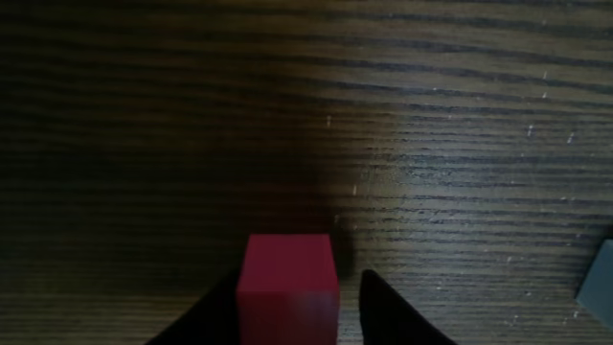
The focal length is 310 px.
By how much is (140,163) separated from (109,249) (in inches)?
1.31

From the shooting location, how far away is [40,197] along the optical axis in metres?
0.096

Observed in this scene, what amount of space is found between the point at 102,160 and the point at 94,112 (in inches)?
0.56

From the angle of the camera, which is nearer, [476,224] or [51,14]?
[51,14]

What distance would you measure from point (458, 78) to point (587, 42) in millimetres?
36

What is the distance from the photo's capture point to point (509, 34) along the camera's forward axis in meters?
0.083

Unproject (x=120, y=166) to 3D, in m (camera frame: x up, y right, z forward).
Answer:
(0.002, -0.054, 0.093)

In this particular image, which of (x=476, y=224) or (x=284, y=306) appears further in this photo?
(x=476, y=224)

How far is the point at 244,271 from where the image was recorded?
0.272 ft

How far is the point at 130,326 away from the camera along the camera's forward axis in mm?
112

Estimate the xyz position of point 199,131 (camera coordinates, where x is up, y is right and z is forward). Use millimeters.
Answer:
(12, -29, 90)

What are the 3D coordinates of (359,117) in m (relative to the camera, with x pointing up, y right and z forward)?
(0.016, 0.017, 0.090)

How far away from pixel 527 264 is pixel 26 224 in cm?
16.8

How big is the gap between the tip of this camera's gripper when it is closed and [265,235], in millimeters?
20

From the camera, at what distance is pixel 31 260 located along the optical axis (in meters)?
0.103

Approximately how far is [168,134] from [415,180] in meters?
0.076

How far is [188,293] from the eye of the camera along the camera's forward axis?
0.108m

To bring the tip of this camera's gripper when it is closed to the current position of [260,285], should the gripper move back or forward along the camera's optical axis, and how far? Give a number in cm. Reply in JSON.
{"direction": "back", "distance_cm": 1.8}

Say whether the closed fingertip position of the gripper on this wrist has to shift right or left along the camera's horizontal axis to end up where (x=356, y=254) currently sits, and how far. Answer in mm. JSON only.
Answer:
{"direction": "right", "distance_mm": 19}

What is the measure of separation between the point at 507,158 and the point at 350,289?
0.217 feet

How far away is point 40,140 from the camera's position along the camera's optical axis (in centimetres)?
9.0

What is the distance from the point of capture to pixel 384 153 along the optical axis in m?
0.093

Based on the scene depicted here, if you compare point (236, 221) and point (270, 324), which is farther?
point (236, 221)

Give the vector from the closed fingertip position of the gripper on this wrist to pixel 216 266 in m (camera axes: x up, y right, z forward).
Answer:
(0.004, -0.028, 0.008)

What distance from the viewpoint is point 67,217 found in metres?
0.098
